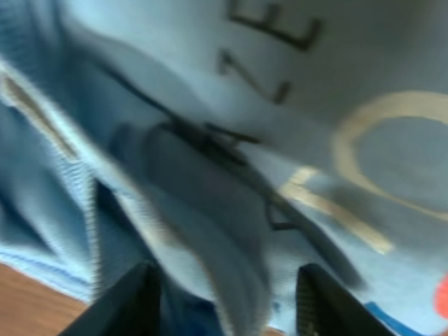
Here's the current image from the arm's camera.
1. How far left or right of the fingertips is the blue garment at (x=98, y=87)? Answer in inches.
1.2 in to the left or so.
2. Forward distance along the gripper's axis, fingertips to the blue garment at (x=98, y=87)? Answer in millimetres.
Looks like 17 mm.
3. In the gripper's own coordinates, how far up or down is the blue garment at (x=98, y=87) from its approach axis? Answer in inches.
It's 1.7 in up.
